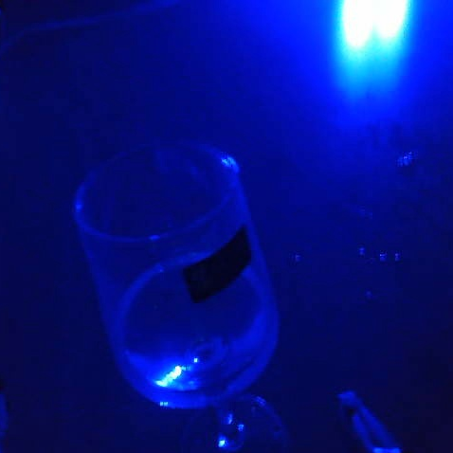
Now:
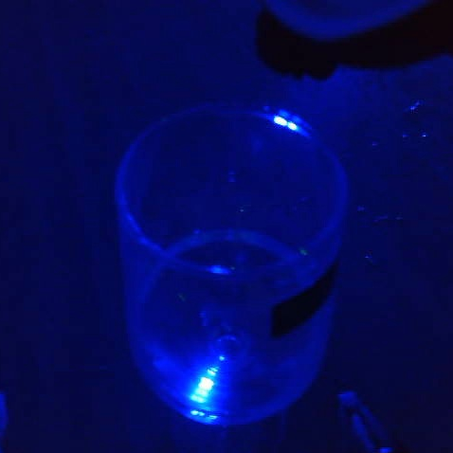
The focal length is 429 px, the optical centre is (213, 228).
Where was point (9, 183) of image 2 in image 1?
[47, 258]
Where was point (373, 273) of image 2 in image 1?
[375, 311]
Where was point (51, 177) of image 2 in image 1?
[83, 250]
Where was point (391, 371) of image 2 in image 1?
[397, 403]
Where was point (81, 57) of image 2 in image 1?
[112, 151]
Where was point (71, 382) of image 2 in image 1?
[92, 428]
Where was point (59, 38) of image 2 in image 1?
[94, 138]
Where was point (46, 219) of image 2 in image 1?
[77, 285]
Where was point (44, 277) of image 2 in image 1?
[72, 335]
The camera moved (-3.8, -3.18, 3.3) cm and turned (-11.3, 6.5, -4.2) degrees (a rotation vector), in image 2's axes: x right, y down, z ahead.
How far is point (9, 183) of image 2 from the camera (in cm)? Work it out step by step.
In image 1: (47, 258)
Lens distortion: small
Corrected for the turn = (47, 258) rotated by (11.3, -6.5, 4.2) degrees = (-12, 157)
Disparity in y = 157 - 183 = -26 px
Pixels from centre = 157 - 228 = -71 px
Depth = (focal length * move down - pixels from centre * move ahead) / disparity = (429 * (-3.18) - (-71) * 3.3) / (-26) = (-1364.22 - (-234.3)) / (-26) = -1129.92 / (-26) = 43.5 cm
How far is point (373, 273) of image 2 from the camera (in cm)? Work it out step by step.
In image 1: (375, 311)
Lens distortion: small
Corrected for the turn = (375, 311) rotated by (11.3, -6.5, 4.2) degrees = (316, 233)
Disparity in x = 316 - 373 = -57 px
Pixels from centre = 316 - 213 = 103 px
Depth = (focal length * move right - pixels from centre * move ahead) / disparity = (429 * (-3.8) - 103 * 3.3) / (-57) = (-1630.2 - 339.9) / (-57) = -1970.1 / (-57) = 34.6 cm
